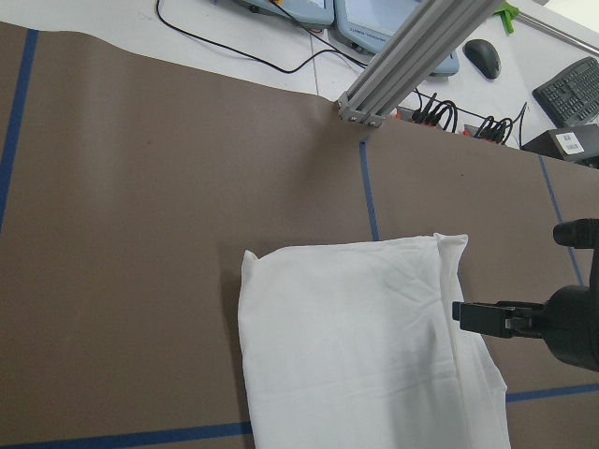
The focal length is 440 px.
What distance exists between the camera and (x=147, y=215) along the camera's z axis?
1.404ft

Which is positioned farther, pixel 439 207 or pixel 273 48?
pixel 273 48

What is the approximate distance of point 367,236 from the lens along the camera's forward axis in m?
0.54

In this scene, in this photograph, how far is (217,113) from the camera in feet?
1.68

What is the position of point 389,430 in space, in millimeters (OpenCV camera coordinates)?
(93, 211, 450)

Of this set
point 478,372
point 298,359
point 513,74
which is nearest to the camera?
point 298,359

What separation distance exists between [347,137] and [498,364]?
35.4cm

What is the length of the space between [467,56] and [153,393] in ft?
3.31

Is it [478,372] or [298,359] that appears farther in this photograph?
[478,372]

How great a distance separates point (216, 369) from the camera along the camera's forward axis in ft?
1.31

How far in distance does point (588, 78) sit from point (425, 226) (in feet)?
3.09

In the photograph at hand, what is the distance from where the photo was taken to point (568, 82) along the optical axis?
114.0 centimetres

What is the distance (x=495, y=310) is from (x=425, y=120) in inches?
19.51

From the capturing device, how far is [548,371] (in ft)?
1.93

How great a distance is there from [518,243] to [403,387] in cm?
32.9

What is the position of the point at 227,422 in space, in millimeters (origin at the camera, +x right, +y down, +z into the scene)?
(-64, 174, 387)

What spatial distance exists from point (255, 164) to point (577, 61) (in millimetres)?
1143

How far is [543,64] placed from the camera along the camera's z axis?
1.19 metres

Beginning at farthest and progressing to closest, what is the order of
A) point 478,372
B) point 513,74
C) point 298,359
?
point 513,74
point 478,372
point 298,359

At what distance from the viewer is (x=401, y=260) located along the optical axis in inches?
21.30

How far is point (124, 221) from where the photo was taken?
1.363 feet

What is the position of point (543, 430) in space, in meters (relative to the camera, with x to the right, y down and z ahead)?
(0.306, 0.256, 0.544)

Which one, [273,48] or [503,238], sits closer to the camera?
[503,238]
